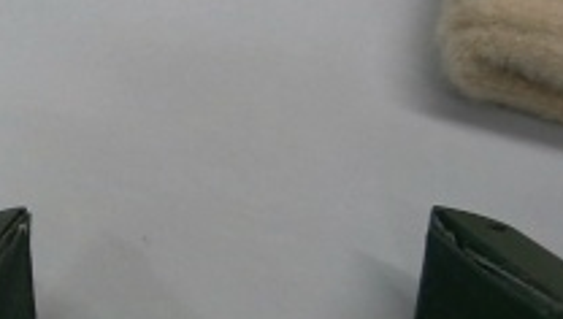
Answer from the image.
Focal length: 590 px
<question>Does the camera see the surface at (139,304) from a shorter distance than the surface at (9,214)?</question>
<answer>no</answer>
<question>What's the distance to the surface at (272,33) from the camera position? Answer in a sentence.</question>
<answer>The photo places the surface at (272,33) at a depth of 14.8 centimeters.</answer>
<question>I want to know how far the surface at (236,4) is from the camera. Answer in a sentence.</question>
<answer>The distance between the lens and the surface at (236,4) is 15.2 centimeters.</answer>
